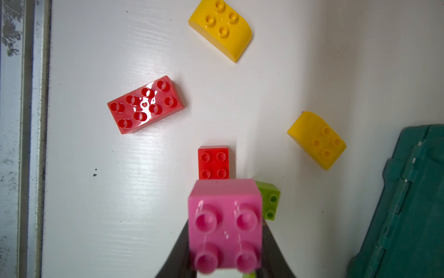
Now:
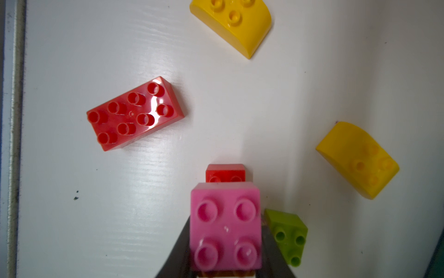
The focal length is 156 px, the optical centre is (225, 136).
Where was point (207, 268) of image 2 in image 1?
moved
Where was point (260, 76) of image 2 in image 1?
[244, 76]
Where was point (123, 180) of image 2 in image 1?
[135, 160]
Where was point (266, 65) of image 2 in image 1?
[248, 67]
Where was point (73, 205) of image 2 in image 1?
[91, 182]
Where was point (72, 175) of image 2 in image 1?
[91, 156]
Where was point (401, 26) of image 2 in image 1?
[348, 39]
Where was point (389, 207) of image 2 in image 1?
[342, 177]
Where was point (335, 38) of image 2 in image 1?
[300, 48]
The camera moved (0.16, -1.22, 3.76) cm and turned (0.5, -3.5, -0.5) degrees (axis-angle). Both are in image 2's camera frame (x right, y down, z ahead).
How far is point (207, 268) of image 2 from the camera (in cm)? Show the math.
Match in image 1: it moved, so can't triangulate
Depth by eye ≈ 6.5 cm
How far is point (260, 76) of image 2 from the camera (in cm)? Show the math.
Match in image 1: (244, 76)
Lens distortion: small
With the camera's turn undone = (244, 76) rotated by (-0.5, 3.5, 0.5) degrees = (254, 77)
Shift in x = 254 − 260 = -6 px, too small to triangulate
Depth by eye ≈ 13.4 cm
